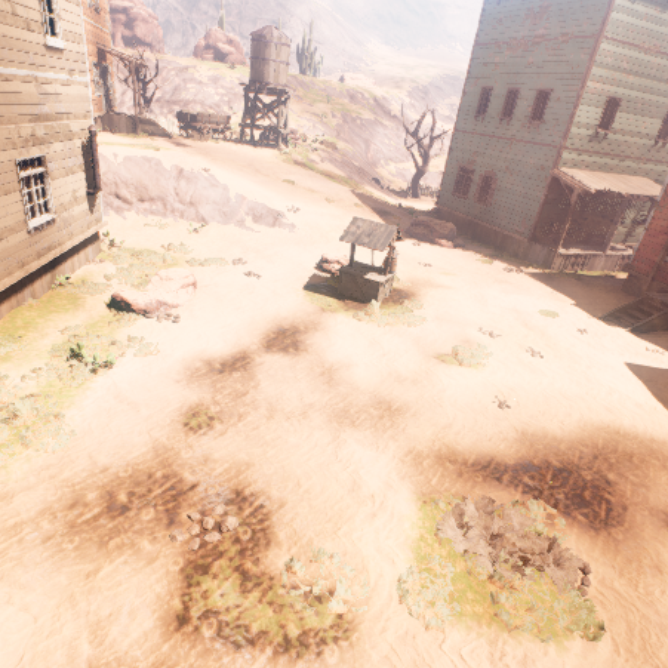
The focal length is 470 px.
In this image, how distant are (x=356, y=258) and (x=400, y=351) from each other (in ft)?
28.3

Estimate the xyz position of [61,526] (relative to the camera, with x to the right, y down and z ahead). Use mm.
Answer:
(-3624, 2566, 5978)

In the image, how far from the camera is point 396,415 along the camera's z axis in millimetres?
9511

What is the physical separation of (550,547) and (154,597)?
5283 millimetres

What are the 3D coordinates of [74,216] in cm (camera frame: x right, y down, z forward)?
(-750, -331, 1393)

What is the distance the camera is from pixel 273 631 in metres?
5.09

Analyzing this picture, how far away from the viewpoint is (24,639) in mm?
4628

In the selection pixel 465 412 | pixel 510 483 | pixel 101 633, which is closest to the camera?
pixel 101 633

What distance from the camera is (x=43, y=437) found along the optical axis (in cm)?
751

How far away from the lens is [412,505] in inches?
284

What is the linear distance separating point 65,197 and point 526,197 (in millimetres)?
19736

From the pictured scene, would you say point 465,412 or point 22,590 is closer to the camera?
point 22,590

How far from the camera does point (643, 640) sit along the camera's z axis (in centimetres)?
566

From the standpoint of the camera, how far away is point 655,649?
5.56 m

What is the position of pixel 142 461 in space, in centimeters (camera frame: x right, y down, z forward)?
(-306, 206, 734)

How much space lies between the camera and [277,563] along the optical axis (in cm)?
593

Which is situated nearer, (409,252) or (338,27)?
(409,252)

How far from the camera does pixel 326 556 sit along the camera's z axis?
6.16m

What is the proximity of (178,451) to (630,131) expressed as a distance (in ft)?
81.6

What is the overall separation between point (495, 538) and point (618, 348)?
10.5m

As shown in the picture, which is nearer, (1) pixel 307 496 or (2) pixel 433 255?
(1) pixel 307 496

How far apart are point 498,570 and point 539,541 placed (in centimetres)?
72

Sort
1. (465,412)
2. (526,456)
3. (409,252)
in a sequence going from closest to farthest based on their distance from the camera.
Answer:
(526,456)
(465,412)
(409,252)
